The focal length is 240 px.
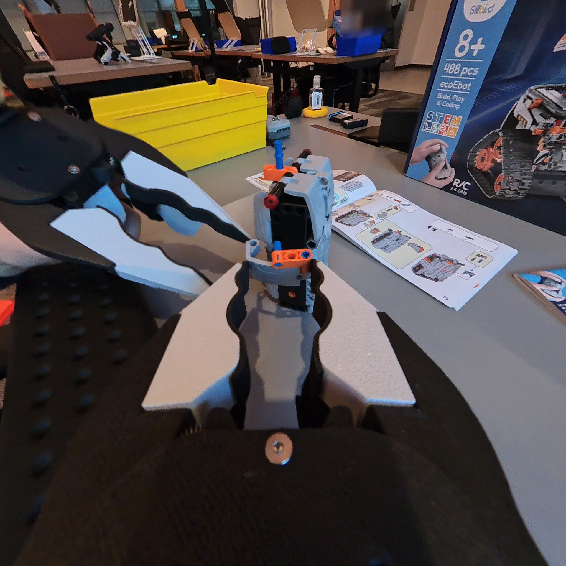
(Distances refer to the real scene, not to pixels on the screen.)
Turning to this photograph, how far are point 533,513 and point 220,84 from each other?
785 millimetres

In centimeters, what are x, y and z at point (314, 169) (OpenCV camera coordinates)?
(2.0, -7.1, 14.9)

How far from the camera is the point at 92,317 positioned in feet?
0.650

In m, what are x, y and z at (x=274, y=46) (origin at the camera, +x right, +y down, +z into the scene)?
(-0.074, -2.162, 2.170)

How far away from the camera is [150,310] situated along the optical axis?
226 mm

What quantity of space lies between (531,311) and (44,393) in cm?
37.6

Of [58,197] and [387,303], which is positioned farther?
[387,303]

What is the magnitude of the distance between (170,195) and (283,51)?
2.931m

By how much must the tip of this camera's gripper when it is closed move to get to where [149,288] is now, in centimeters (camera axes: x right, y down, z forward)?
(-13.6, 1.9, 9.3)

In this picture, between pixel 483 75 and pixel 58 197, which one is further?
pixel 483 75

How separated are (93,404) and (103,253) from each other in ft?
0.314

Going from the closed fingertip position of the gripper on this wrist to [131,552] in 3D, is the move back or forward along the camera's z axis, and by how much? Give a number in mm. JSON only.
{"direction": "back", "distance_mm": 115}

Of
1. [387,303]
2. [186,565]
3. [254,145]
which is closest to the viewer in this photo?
[186,565]

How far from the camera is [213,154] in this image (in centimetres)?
46.2

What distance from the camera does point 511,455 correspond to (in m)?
0.138

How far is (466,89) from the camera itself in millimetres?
278

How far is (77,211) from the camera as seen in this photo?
0.141m

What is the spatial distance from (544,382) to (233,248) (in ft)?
0.952

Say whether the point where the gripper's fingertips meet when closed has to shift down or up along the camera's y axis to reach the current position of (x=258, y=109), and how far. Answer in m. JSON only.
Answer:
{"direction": "up", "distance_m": 0.322}

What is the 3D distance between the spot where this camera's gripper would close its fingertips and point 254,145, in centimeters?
44.9

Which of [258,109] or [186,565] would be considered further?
[258,109]

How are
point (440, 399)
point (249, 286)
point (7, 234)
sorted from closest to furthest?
point (440, 399)
point (7, 234)
point (249, 286)

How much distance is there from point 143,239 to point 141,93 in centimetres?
40.1

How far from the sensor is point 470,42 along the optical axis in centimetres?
25.8

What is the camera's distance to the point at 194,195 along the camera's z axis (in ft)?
0.573

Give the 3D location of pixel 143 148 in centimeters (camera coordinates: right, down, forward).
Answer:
(-10.1, -9.7, 17.2)

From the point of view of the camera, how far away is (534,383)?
0.537ft
